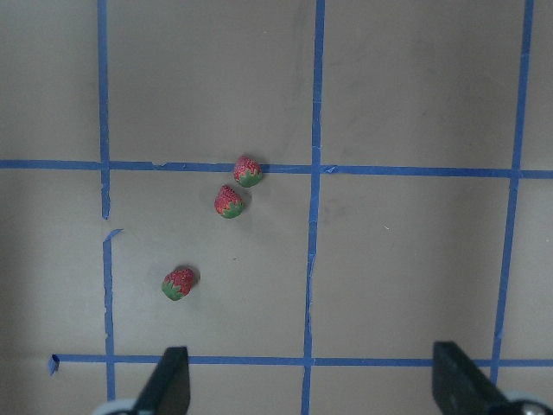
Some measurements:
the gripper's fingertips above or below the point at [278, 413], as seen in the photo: Above.
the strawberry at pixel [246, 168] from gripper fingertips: 30 centimetres.
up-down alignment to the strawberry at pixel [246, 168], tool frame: Up by 7 centimetres.
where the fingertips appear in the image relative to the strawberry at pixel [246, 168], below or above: Below.
